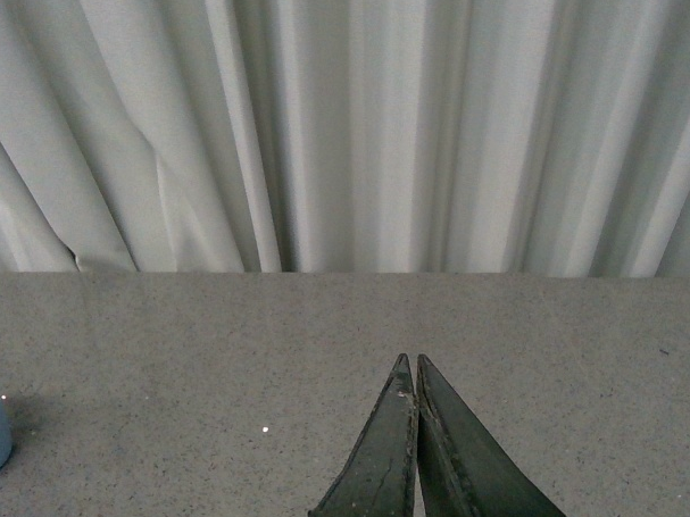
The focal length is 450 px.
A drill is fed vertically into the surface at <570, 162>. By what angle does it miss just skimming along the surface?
2°

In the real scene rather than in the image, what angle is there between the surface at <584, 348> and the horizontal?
0°

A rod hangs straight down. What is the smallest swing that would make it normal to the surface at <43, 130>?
87°

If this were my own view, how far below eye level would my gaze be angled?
31°

